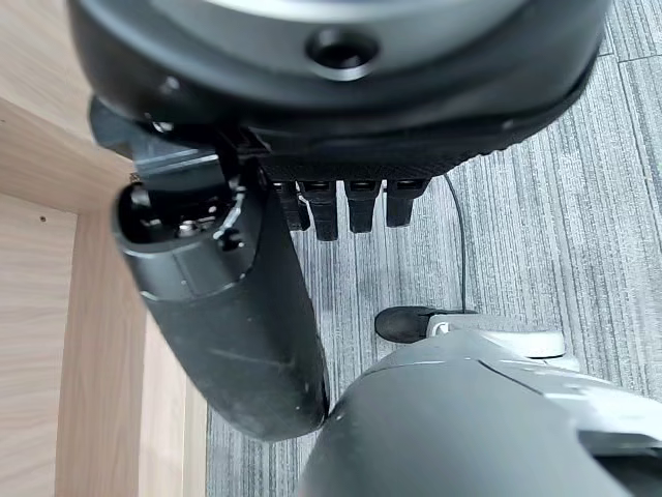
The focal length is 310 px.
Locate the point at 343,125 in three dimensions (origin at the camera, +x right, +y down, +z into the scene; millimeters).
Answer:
(3, -24, 55)

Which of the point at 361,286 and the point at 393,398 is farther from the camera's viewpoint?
the point at 361,286

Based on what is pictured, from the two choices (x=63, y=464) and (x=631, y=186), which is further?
(x=63, y=464)

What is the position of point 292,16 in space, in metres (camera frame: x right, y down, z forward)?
(-0.005, -0.034, 0.043)

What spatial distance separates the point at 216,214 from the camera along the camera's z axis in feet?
0.21

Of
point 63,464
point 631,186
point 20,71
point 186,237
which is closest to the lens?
point 186,237

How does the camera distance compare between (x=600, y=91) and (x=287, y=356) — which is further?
(x=600, y=91)

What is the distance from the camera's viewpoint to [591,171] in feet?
1.73

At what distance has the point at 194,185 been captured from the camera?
0.06 meters

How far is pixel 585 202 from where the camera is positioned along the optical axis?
52.6cm

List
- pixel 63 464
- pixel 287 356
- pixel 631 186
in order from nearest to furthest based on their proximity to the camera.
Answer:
pixel 287 356 → pixel 631 186 → pixel 63 464

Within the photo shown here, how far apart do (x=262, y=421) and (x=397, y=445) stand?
4.2 cm

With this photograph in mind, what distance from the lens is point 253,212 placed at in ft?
0.21

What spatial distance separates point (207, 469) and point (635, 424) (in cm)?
74.6

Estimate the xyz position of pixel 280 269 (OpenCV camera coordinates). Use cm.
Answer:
(-1.2, 0.2, 7.4)

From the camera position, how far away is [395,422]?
3.38 inches

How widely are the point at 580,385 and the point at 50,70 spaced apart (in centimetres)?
50.0

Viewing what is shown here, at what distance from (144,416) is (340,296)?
1.461 feet

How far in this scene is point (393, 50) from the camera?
45mm

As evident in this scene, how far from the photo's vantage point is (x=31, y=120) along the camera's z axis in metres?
0.38

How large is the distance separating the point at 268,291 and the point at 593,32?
0.07 meters

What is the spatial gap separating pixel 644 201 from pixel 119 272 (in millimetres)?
981

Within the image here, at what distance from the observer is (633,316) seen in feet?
1.60
